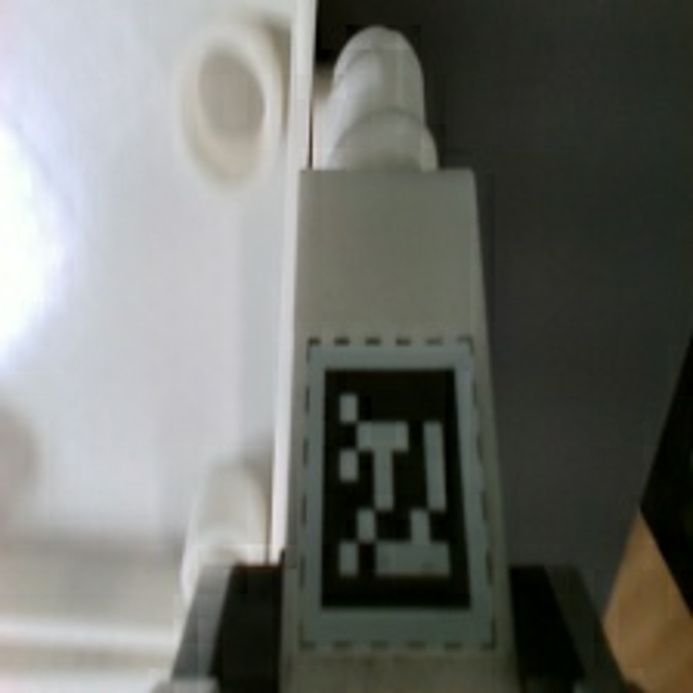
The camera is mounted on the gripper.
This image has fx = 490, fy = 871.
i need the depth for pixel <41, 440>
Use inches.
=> Along the camera's viewing axis, pixel <41, 440> is 8.2 in out.
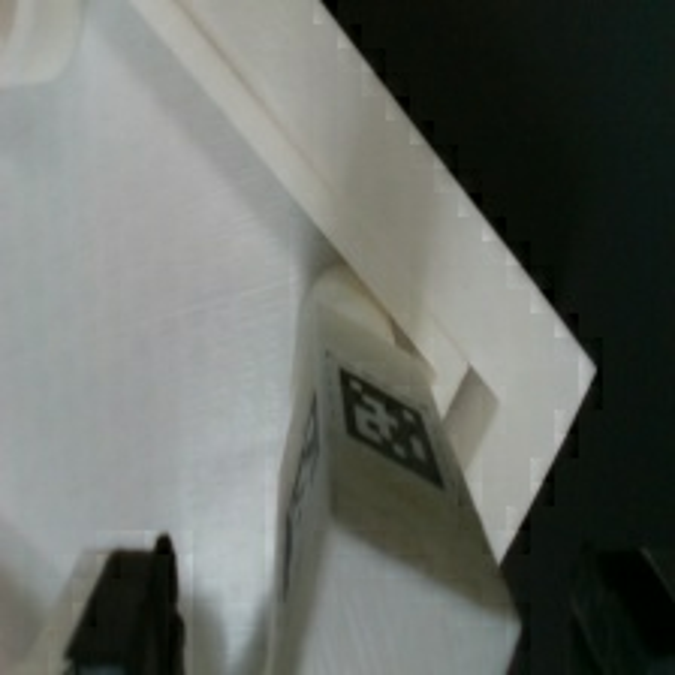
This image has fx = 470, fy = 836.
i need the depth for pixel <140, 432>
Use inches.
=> Along the camera's viewing axis, pixel <140, 432> is 6.7 in out.
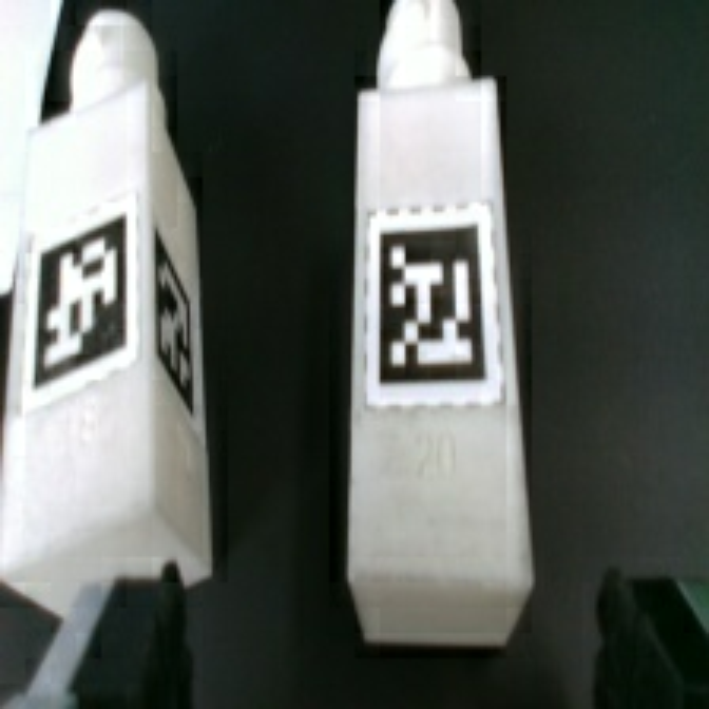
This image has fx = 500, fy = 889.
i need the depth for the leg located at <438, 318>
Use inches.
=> Along the camera's viewing axis, the leg located at <438, 318> is 3.7 in out.
